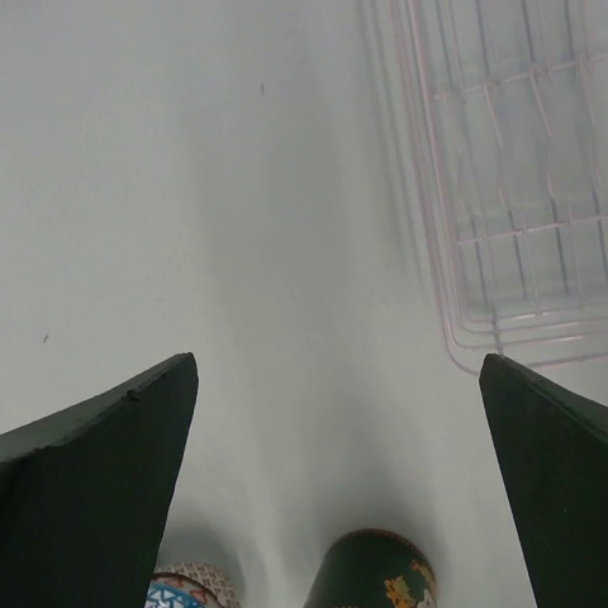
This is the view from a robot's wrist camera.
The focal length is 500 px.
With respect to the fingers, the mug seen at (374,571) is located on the right.
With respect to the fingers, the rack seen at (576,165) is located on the right.
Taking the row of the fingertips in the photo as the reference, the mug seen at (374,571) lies below it.
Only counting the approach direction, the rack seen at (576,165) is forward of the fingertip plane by 8.9 in.
